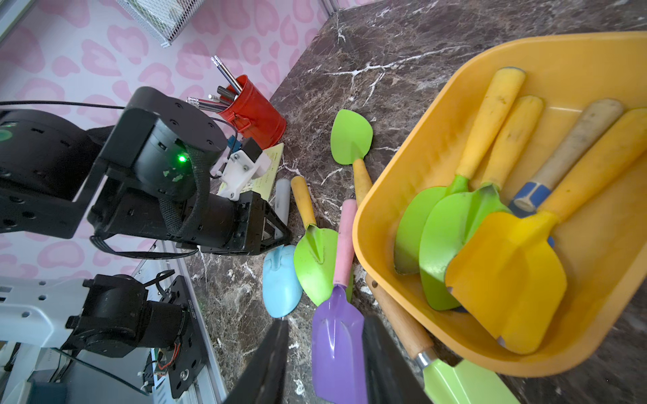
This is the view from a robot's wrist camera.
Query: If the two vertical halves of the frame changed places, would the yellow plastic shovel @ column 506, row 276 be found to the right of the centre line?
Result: No.
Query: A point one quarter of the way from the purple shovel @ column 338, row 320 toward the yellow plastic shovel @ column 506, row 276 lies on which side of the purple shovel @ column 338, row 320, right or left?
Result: Right.
